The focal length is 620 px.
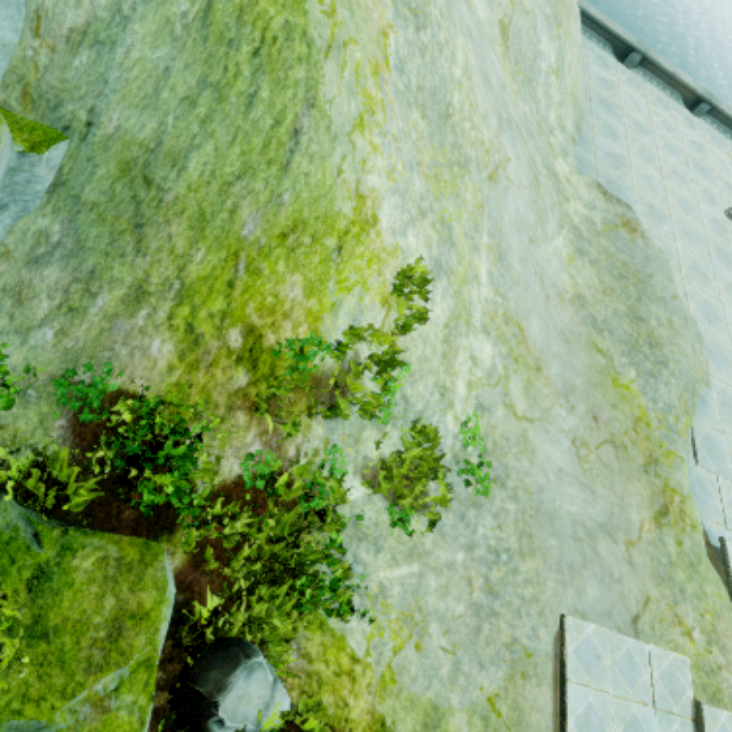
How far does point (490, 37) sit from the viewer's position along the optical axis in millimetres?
12430

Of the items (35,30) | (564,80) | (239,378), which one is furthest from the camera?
(564,80)

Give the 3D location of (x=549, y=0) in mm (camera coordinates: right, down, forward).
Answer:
(4809, -9582, 14663)

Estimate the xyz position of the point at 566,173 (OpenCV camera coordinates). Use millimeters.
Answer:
(5295, -5078, 15333)

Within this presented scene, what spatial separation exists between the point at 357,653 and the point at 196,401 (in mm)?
3237

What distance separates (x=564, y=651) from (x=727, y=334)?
11119mm

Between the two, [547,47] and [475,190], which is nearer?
[475,190]

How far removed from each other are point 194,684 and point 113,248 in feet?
12.5

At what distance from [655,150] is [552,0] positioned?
7.09 m

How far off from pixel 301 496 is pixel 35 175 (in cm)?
440

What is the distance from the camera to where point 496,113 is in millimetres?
10739

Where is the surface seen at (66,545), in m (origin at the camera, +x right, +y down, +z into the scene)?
(-2.56, 1.49, 5.96)

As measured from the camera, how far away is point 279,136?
5831 mm

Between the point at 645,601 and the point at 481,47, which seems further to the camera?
the point at 481,47

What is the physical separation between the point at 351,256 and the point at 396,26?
3.11m

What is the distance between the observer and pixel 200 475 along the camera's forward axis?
7.14 m

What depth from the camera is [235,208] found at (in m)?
6.09

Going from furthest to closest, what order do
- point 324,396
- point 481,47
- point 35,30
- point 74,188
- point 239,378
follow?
point 481,47 → point 324,396 → point 239,378 → point 74,188 → point 35,30

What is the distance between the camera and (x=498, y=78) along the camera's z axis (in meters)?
11.6

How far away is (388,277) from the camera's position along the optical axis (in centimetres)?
792

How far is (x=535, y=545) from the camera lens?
31.1ft

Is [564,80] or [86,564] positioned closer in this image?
[86,564]

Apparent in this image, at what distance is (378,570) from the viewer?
8075 mm
